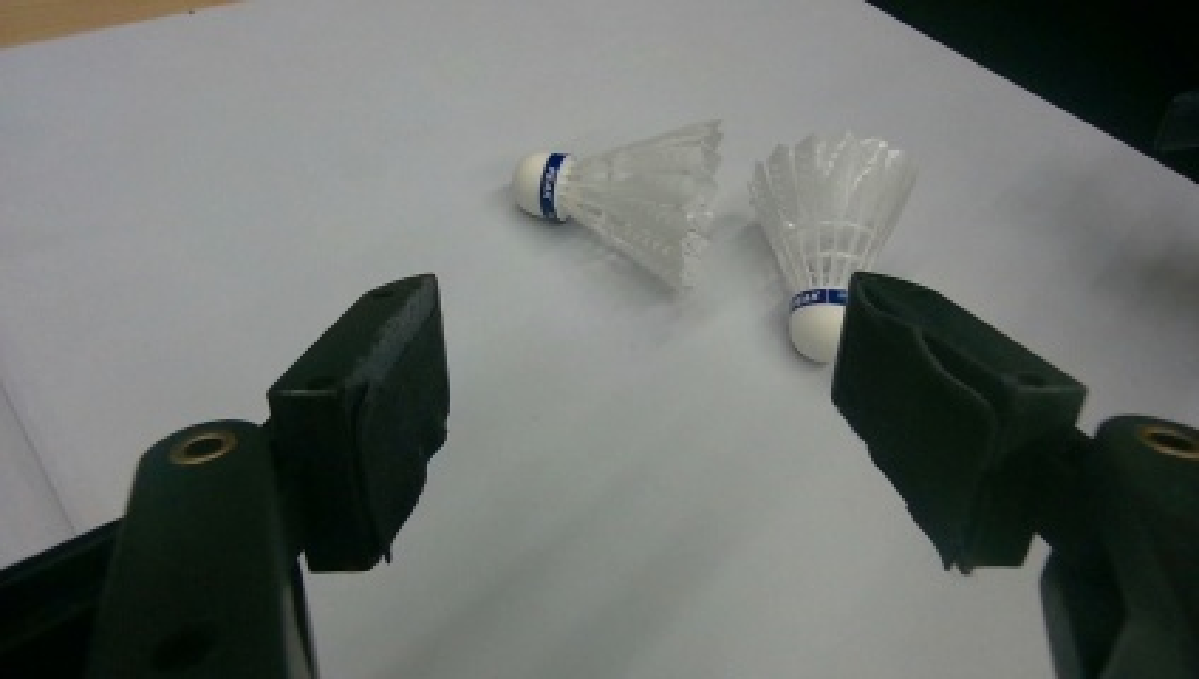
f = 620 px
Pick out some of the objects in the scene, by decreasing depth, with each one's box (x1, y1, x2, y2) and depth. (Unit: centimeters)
white shuttlecock: [749, 133, 916, 362], 22.9 cm
white shuttlecock: [512, 122, 721, 289], 21.4 cm

